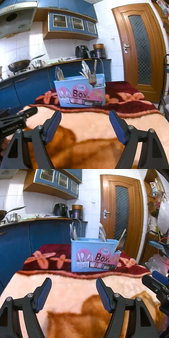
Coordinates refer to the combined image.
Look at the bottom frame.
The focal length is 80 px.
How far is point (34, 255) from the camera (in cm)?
36.8
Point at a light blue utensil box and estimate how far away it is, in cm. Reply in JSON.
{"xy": [94, 256], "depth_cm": 25.6}
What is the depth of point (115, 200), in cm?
102.5
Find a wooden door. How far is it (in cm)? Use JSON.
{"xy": [122, 214], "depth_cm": 110.2}
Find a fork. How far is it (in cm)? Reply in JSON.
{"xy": [121, 241], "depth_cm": 22.5}
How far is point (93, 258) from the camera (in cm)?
26.0
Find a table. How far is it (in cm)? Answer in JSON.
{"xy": [63, 299], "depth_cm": 17.0}
